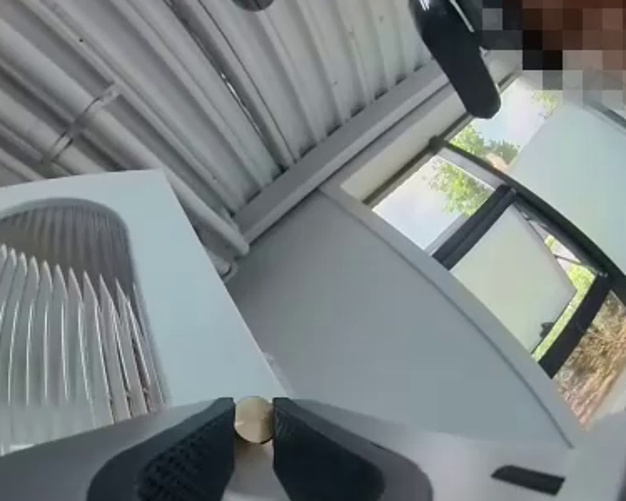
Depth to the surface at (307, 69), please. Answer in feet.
4.4
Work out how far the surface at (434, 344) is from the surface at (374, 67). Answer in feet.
5.7
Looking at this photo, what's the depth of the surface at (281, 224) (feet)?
5.3
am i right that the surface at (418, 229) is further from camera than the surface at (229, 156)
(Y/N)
Y
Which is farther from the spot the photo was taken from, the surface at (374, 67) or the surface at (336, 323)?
surface at (374, 67)
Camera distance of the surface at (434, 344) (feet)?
3.5
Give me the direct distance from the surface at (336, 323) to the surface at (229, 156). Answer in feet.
3.6
